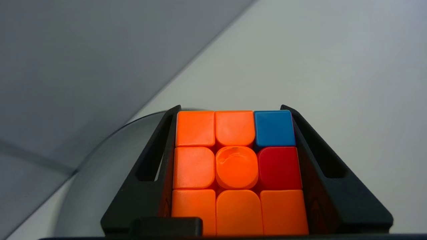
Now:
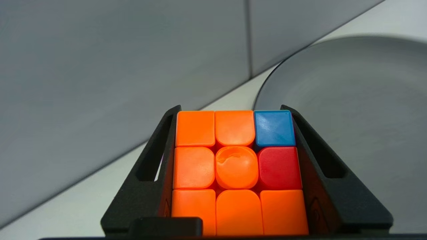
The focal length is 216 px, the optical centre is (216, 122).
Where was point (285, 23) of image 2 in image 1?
[77, 122]
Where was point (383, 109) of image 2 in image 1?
hidden
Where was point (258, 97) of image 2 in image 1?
[67, 202]
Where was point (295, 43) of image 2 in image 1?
[111, 125]
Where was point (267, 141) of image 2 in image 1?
moved
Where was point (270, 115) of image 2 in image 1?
moved
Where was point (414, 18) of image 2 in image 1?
[220, 72]
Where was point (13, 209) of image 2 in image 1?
out of view
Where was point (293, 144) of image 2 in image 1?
on the gripper
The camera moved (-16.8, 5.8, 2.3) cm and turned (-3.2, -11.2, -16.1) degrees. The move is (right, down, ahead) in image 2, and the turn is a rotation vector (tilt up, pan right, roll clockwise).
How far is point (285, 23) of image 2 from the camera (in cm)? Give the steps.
In image 1: (77, 122)
Lens distortion: small
Without the rotation = (77, 122) rotated by (3.2, 11.2, 16.1) degrees = (136, 81)
Disparity in x = 136 - 285 = -149 px
Pixels from centre = 136 - 216 = -80 px
Depth = (focal length × move right - pixels from centre × move ahead) / disparity = (216 × (-16.8) - (-80) × 2.3) / (-149) = (-3628.8 - (-184)) / (-149) = -3444.8 / (-149) = 23.1 cm
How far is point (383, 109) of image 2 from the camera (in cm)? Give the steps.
In image 1: hidden, so can't triangulate
Depth by eye ≈ 21.3 cm
